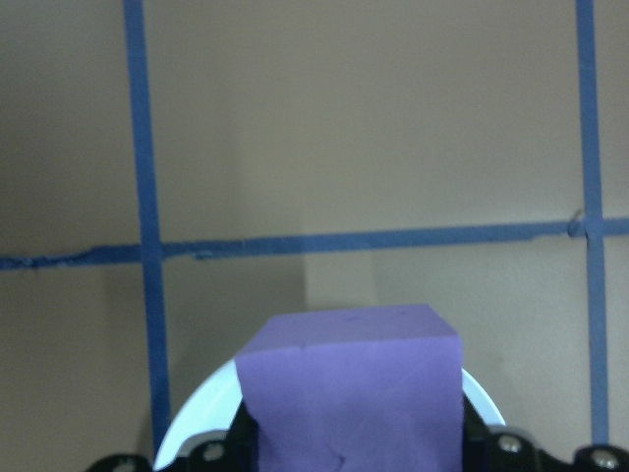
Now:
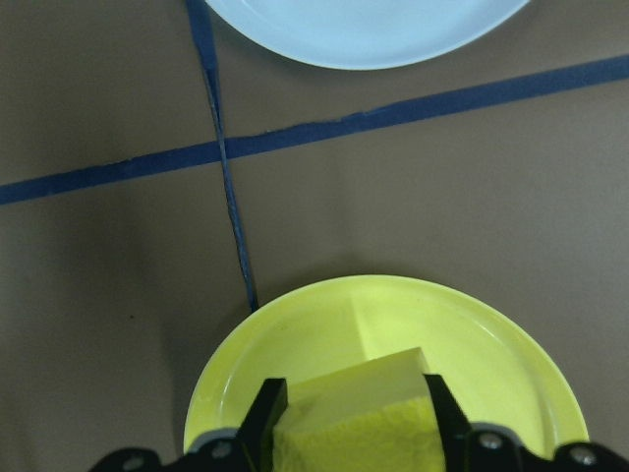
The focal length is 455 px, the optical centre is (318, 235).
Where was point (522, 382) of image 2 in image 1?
out of view
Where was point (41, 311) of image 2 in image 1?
out of view
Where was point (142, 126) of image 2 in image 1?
out of view
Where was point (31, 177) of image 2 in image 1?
out of view
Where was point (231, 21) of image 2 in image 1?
out of view
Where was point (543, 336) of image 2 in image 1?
out of view
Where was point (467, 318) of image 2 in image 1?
out of view
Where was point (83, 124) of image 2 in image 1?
out of view
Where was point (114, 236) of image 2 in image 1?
out of view
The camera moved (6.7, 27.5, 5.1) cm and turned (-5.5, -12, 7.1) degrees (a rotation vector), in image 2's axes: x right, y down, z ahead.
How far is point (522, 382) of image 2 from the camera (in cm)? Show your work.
Match in image 1: out of view, so can't triangulate
Depth by eye ~ 21.3 cm
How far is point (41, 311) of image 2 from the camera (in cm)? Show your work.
Match in image 1: out of view, so can't triangulate
Depth by eye ~ 24.9 cm
